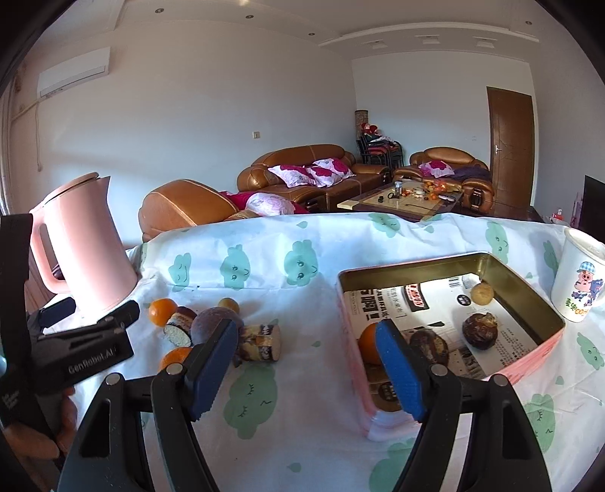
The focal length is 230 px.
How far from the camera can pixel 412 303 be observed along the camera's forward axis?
23.1 centimetres

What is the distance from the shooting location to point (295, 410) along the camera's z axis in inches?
5.77

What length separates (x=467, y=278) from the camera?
0.802ft

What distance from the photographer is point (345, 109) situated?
11.892ft

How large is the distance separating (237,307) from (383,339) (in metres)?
0.19

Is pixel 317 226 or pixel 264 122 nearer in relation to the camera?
pixel 317 226

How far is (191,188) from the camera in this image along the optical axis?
116.8 centimetres

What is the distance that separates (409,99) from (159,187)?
4.22 meters

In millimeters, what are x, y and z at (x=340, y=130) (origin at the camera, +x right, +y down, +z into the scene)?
(635, -2321, 3663)

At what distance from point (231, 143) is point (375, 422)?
2.80 meters

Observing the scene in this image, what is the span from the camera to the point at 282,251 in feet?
0.99

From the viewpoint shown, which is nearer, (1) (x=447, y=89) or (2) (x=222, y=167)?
(2) (x=222, y=167)

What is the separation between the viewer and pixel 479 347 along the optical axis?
6.11 inches

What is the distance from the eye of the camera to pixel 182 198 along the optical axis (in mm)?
1107

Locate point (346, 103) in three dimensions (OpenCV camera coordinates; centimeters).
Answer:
(78.6, -297.9, 361.8)

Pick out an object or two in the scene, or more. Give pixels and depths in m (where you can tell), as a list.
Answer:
- tablecloth [303,379]: 0.172 m
- cartoon mug [580,280]
- tin box [529,288]

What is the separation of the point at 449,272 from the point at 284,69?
3556mm
